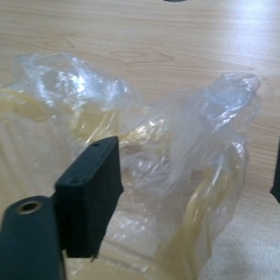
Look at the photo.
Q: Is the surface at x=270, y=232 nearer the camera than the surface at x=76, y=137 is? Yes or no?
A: yes
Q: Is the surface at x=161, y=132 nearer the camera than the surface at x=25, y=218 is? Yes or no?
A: no
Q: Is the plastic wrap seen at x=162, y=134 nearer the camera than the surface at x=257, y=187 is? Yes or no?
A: no
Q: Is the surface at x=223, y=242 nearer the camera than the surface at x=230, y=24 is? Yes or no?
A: yes
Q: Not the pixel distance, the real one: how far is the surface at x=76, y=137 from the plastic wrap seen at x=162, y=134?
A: roughly 2.4 in
